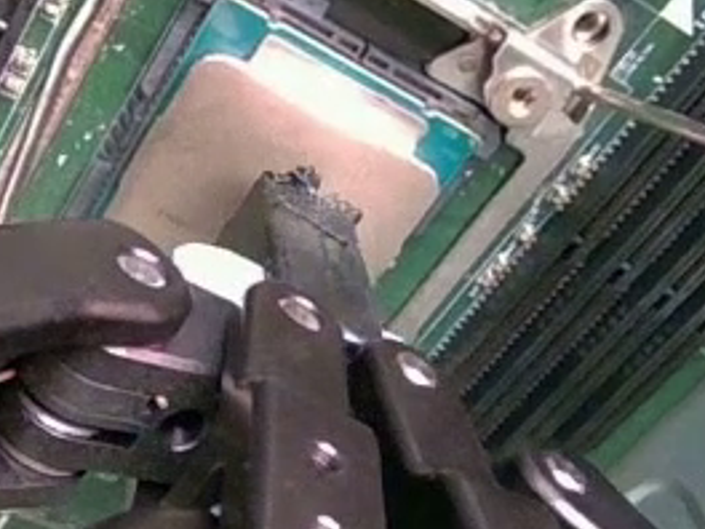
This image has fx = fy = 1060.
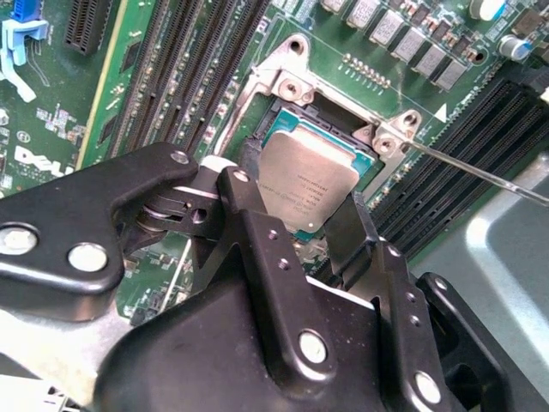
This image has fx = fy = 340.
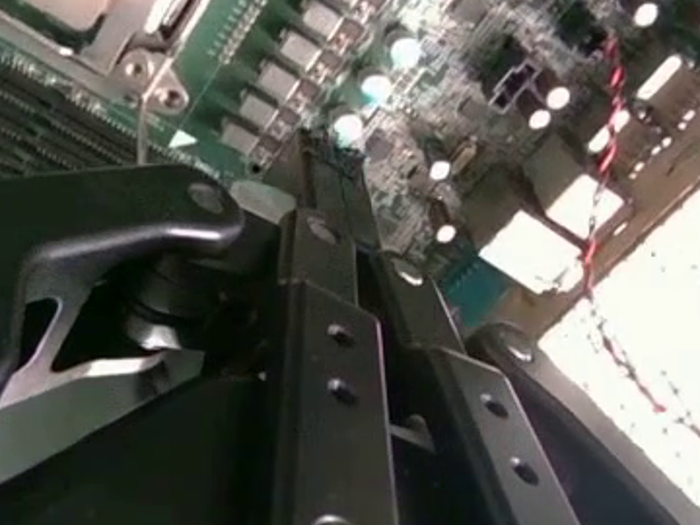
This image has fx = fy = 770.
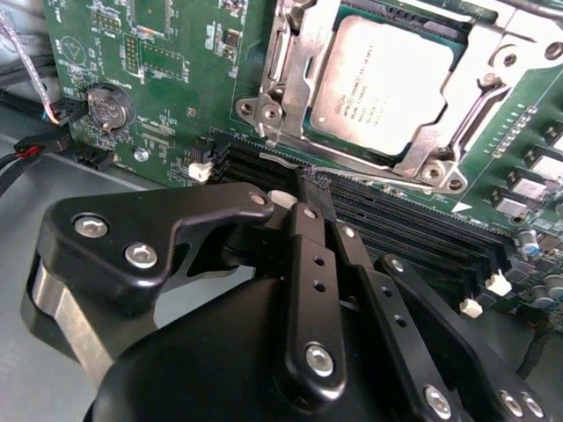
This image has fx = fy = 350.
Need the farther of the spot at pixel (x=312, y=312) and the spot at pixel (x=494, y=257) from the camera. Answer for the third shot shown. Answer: The spot at pixel (x=494, y=257).
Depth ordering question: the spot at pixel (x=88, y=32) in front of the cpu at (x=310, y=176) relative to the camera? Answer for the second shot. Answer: Yes.
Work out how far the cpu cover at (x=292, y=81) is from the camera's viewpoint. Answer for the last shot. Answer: Around 130 mm.
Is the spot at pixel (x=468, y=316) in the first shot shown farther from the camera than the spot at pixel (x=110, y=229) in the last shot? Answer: Yes.
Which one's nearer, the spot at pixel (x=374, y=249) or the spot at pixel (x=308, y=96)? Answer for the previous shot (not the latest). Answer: The spot at pixel (x=374, y=249).
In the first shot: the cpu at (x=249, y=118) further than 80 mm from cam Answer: Yes.
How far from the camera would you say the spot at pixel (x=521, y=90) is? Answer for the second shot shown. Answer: Around 130 mm.
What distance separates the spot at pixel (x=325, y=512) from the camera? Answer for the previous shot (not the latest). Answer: Around 67 mm.
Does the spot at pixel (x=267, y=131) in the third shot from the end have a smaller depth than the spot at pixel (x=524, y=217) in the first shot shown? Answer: Yes.
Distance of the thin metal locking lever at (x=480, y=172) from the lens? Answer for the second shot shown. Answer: Around 107 mm.
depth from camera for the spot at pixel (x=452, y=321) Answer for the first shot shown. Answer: Around 188 mm.
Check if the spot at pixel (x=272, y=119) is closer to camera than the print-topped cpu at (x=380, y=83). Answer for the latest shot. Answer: No.
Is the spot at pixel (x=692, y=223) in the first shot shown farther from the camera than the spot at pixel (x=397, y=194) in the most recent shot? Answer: Yes.
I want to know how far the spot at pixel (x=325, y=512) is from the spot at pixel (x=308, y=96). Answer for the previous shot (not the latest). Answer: Around 163 mm.
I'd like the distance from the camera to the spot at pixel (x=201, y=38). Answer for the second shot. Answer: Around 119 mm.
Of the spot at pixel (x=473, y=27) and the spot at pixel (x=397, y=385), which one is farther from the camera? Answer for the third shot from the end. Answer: The spot at pixel (x=473, y=27).
